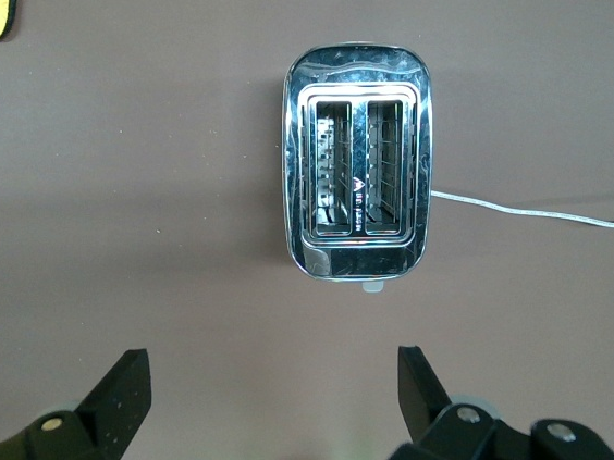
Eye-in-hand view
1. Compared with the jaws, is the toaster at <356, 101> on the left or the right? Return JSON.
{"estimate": "right"}
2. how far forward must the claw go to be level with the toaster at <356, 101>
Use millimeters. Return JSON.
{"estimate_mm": 271}
